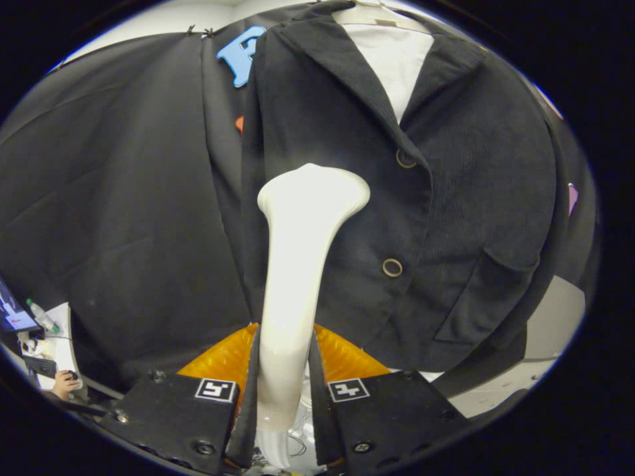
In the comparison between point x=161, y=143 and point x=160, y=291, the closer to the camera is point x=161, y=143.
The z-distance from the camera to point x=228, y=86 is 595 mm.
From point x=337, y=375 to point x=160, y=291 it is 953 mm.
Measured from the camera, point x=211, y=242 is 894 mm away.
The distance of point x=161, y=143 from point x=211, y=242 is about 562 mm.
Point x=383, y=325 is at a depth of 246 mm.
